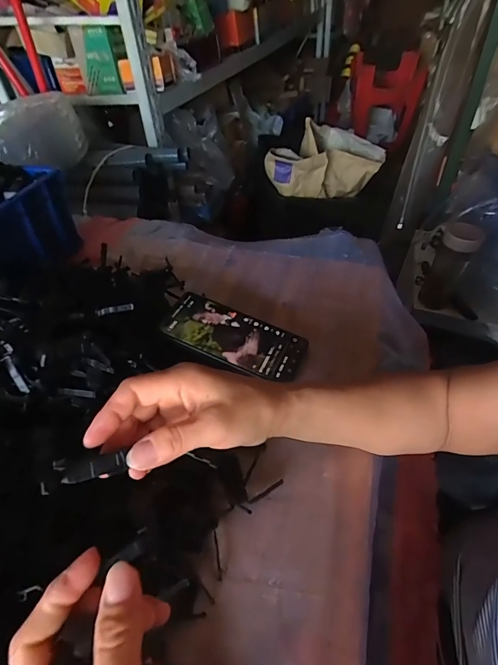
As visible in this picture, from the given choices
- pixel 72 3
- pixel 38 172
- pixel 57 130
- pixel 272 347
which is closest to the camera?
pixel 272 347

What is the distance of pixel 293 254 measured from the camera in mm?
598

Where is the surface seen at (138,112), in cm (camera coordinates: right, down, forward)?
(-28.0, -55.7, 96.1)

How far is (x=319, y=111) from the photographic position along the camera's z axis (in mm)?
2375

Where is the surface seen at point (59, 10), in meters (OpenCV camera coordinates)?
(-0.479, -0.812, 0.955)

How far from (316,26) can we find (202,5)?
134.3 cm

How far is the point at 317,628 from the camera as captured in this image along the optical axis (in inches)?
10.37

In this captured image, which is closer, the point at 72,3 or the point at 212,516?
the point at 212,516

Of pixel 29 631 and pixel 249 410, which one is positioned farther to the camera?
pixel 249 410

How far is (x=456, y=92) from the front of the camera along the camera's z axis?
0.90 metres

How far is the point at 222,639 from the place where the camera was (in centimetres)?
26.1

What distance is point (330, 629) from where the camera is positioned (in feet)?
0.86

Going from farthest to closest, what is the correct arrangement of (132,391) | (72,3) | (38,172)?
(72,3), (38,172), (132,391)

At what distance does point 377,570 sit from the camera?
34.9 cm

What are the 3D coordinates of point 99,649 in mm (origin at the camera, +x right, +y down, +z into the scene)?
(-63, 134, 160)

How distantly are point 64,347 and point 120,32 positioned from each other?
33.13 inches

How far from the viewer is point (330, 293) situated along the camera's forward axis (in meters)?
0.51

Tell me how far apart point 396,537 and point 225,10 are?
59.11 inches

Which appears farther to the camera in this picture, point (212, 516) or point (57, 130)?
point (57, 130)

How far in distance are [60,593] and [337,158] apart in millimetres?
1198

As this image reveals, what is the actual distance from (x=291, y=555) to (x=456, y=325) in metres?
0.62

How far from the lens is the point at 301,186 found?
3.775 feet

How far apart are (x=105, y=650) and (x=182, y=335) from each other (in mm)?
299
